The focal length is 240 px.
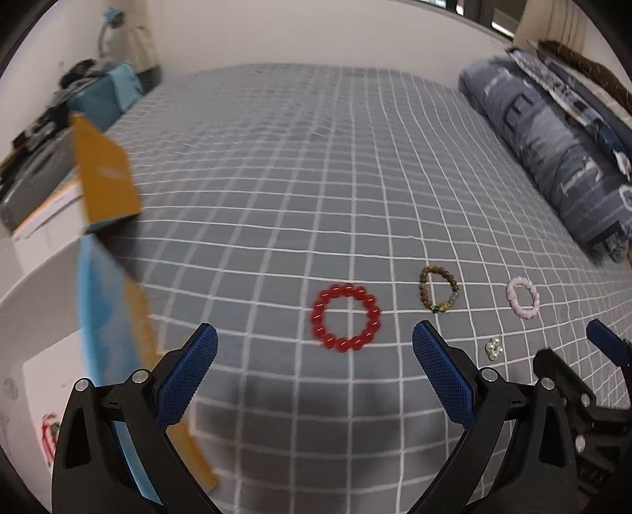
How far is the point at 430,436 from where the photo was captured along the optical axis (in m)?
0.166

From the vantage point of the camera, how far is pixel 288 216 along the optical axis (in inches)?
12.91

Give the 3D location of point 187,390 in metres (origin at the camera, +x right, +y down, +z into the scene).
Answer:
(-0.049, 0.050, 0.075)

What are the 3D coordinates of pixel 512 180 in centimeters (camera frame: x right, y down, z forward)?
(53.0, -21.1, 46.1)

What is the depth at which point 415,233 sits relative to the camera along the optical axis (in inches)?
12.54

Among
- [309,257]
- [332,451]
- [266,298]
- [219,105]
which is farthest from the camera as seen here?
[219,105]

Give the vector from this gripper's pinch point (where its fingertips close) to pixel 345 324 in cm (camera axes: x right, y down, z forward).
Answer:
(3.2, 3.0, 10.6)

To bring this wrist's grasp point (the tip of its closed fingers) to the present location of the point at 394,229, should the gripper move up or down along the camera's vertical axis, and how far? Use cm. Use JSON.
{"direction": "up", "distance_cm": 7.6}

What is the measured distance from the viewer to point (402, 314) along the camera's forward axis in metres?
0.243

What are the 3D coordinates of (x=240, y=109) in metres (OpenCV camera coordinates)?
(-0.213, -0.436, 0.588)

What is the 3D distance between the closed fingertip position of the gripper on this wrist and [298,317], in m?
0.111

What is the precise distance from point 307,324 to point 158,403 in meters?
0.185

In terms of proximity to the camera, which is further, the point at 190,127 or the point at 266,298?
the point at 190,127

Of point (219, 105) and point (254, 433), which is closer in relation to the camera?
point (254, 433)

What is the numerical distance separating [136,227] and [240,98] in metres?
0.573

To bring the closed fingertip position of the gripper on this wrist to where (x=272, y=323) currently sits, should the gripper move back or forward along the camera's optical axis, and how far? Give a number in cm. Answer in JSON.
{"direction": "forward", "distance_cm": 10.3}

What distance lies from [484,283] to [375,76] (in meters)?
0.865

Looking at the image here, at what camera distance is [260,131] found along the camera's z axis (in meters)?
0.498

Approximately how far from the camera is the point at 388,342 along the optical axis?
0.225m

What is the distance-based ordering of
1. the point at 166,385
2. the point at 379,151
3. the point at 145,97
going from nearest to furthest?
1. the point at 166,385
2. the point at 379,151
3. the point at 145,97

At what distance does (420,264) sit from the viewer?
0.933 feet

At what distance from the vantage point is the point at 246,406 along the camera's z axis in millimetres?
185

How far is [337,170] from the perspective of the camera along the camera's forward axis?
406mm

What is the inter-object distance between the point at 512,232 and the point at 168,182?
646mm

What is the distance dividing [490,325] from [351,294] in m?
0.182

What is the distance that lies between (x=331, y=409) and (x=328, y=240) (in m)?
0.195

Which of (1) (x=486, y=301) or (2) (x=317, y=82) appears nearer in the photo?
(1) (x=486, y=301)
